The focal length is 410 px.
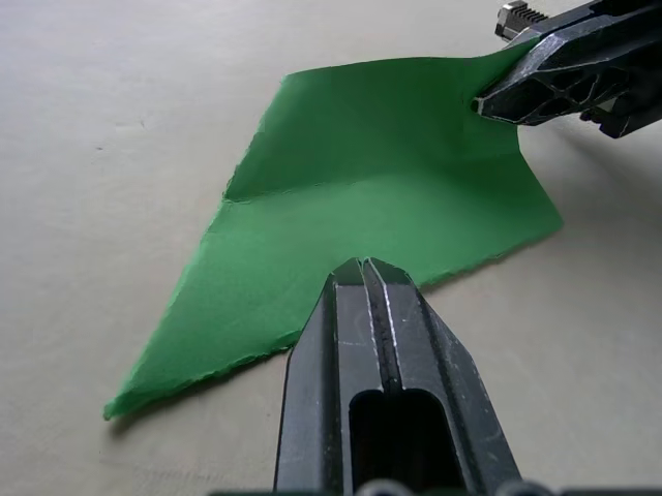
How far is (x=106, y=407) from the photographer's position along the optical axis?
0.262ft

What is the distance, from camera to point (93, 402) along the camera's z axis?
0.081m

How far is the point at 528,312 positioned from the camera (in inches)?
4.39

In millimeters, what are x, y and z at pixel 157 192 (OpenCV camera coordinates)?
(-50, -16, 117)

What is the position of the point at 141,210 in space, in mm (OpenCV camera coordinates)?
(-53, -10, 112)

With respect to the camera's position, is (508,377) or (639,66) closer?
(508,377)

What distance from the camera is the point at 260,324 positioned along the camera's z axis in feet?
0.301

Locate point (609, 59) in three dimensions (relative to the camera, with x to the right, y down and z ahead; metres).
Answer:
(0.086, -0.058, 0.124)

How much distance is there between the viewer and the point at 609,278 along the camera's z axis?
126mm

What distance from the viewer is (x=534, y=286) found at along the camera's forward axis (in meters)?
0.117

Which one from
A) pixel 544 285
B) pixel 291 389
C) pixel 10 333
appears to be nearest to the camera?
pixel 291 389

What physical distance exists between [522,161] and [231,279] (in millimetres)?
118

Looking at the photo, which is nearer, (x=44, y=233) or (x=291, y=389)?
(x=291, y=389)

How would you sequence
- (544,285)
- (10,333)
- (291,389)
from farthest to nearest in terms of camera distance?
1. (544,285)
2. (10,333)
3. (291,389)

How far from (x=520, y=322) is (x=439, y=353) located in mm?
56

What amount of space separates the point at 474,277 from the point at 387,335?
0.059m

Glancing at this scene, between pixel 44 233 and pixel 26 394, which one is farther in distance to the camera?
pixel 44 233

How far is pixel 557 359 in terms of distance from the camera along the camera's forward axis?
10.4cm

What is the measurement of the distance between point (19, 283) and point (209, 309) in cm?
4.5

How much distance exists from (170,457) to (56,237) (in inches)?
2.52

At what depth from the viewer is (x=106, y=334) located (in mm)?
89

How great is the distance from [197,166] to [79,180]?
0.109 feet

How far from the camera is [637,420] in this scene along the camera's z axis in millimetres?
98
